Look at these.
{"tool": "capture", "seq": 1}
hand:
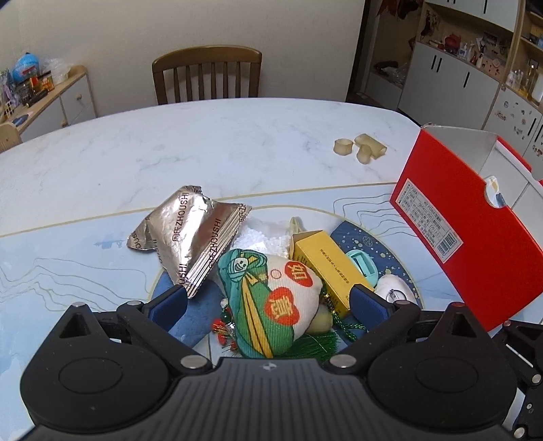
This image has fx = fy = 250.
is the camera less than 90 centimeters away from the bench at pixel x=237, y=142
yes
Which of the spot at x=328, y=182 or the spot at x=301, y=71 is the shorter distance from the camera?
spot at x=328, y=182
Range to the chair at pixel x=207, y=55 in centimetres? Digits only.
84.8
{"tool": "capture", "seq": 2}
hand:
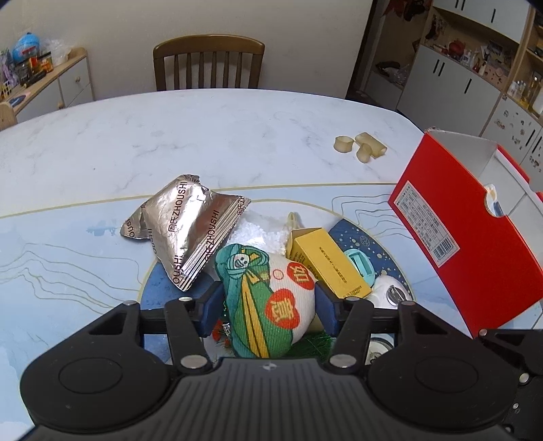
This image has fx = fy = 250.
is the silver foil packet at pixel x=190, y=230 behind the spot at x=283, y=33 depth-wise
no
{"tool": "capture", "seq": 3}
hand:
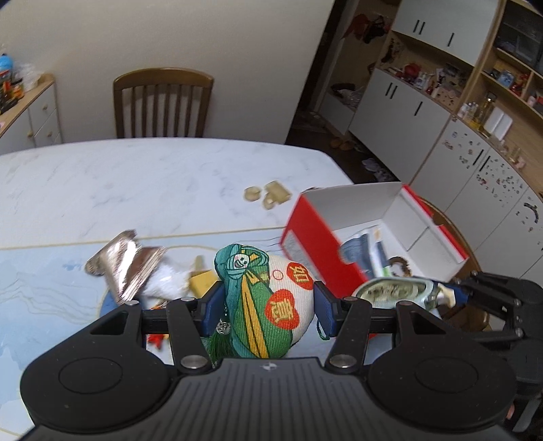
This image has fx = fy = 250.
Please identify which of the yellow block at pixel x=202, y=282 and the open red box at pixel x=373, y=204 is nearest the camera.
yellow block
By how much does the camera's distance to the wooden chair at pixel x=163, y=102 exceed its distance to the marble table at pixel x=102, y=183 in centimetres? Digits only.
60.7
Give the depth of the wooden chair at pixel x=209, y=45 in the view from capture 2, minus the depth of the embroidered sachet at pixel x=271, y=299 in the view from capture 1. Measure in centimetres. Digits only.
67.1
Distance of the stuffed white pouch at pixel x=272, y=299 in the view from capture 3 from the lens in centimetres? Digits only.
13.3
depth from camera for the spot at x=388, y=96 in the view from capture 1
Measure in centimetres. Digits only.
229.4
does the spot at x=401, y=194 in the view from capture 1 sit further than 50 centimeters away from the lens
no
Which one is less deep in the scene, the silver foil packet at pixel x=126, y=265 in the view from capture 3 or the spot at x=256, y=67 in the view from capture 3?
silver foil packet at pixel x=126, y=265 in the view from capture 3
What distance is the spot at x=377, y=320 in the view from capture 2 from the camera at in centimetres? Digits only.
9.0
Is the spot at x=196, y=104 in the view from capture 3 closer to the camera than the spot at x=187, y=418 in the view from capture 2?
no
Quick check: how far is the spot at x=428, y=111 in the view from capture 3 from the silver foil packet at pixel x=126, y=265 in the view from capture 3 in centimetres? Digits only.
225.9
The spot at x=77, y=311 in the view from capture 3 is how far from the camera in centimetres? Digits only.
24.6
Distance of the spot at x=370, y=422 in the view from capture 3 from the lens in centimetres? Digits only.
3.8
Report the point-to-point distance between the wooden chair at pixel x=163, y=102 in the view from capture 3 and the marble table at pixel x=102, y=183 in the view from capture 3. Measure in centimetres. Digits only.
80.4
